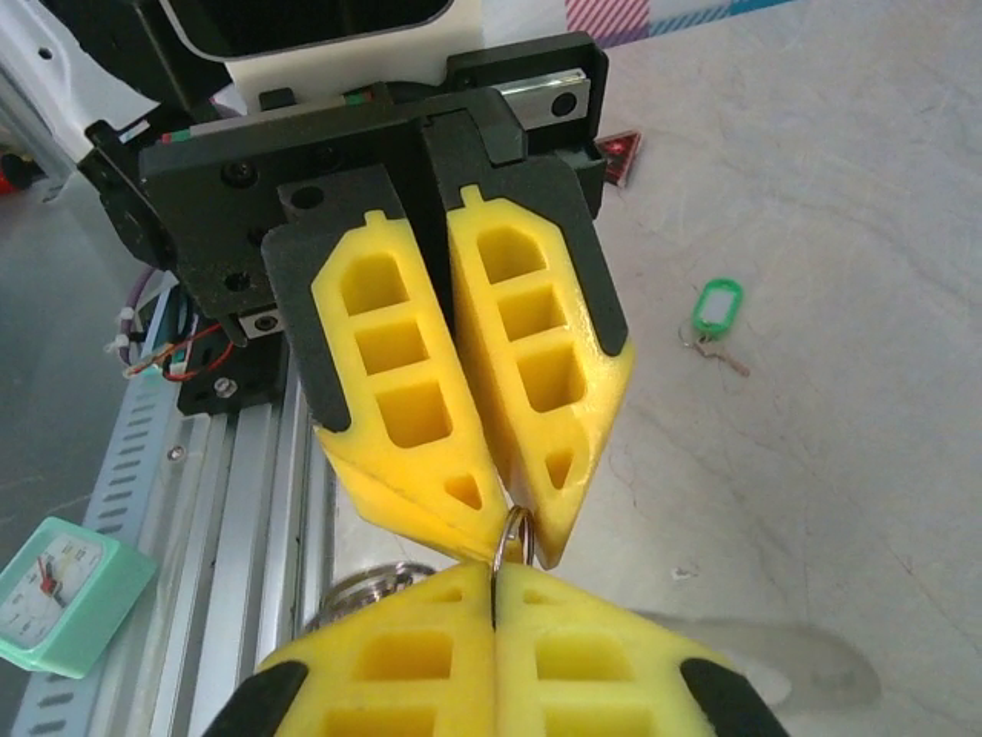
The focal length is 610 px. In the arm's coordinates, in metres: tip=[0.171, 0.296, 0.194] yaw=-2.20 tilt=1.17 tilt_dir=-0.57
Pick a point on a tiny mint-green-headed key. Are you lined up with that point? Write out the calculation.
Tiny mint-green-headed key: pixel (721, 298)
Going straight down, the gripper lands: below the picture
Error right in the picture ≈ 0.115 m
Error up in the picture ≈ 0.231 m
Picture right, in the arm's axes = (cos(yaw), sin(yaw)) = (cos(-2.20), sin(-2.20)) = (-0.589, -0.808)
Picture up, in the arm's axes = (-sin(yaw), cos(yaw)) = (0.808, -0.589)
Move = error right * picture right + error up * picture up = 0.115 * (-0.589, -0.808) + 0.231 * (0.808, -0.589) = (0.119, -0.229) m
New position = tip + move = (0.171, 0.296) + (0.119, -0.229) = (0.290, 0.067) m
Distance to move = sqrt(0.119^2 + (-0.229)^2) = 0.258 m
Lined up (within 0.02 m)? 0.258 >= 0.02, so no
